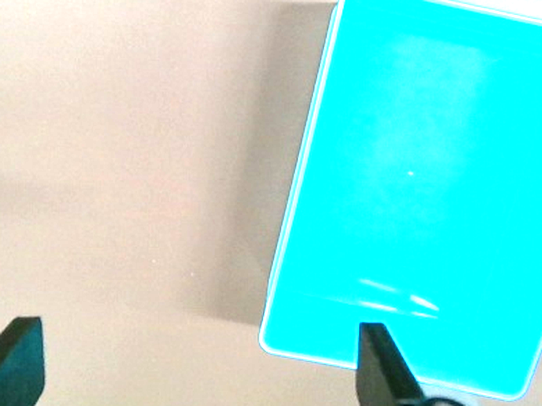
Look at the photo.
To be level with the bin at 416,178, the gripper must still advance 36.5 centimeters.
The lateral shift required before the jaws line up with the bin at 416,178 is 18.8 centimeters right.
